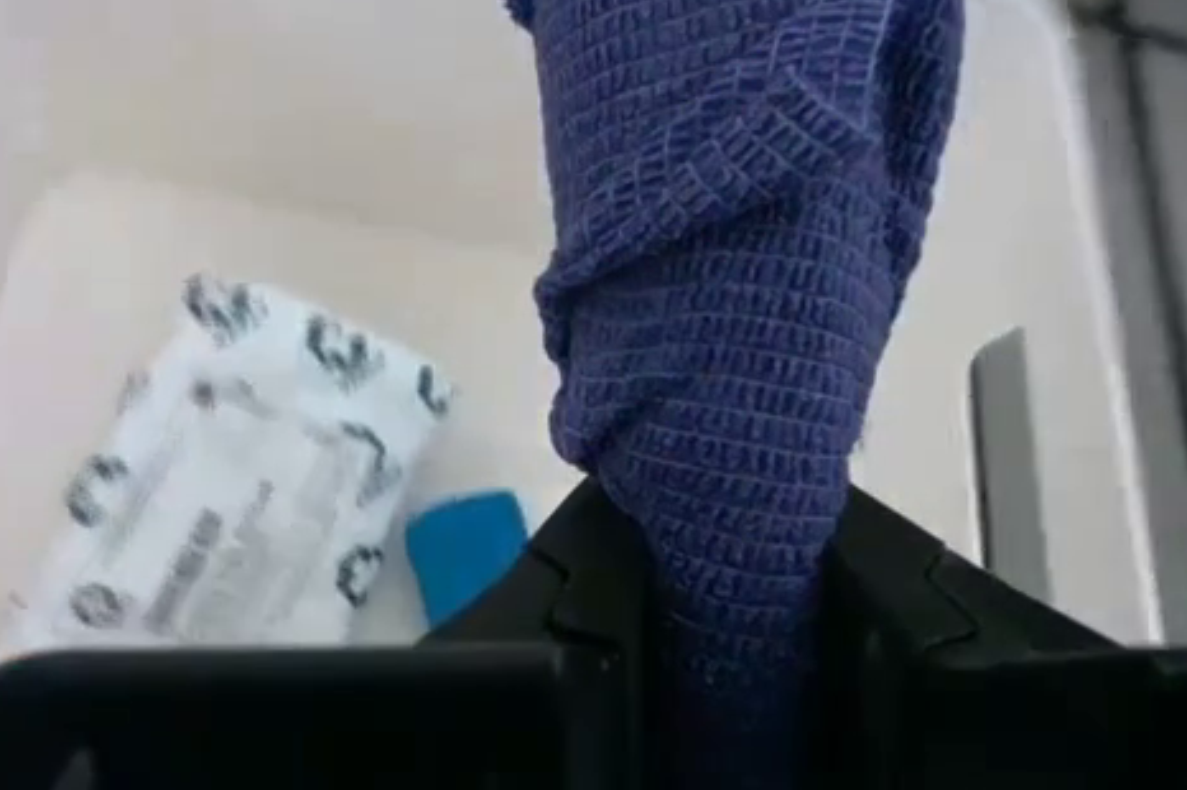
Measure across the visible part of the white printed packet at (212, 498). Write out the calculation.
Physical size: about 11.8 cm
Opposite edges: (99, 449), (374, 570)
Apparent size = sqrt((374 - 99)^2 + (570 - 449)^2) = 300 px
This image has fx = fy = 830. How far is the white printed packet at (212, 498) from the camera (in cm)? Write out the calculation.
Depth = focal length * physical size / apparent size = 830 * 11.8 / 300 = 32.6 cm
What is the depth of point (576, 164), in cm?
8.3
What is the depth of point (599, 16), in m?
0.081
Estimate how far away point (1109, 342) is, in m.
0.204
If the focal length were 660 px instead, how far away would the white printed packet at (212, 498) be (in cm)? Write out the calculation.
Depth = focal length * physical size / apparent size = 660 * 11.8 / 300 = 26.0 cm
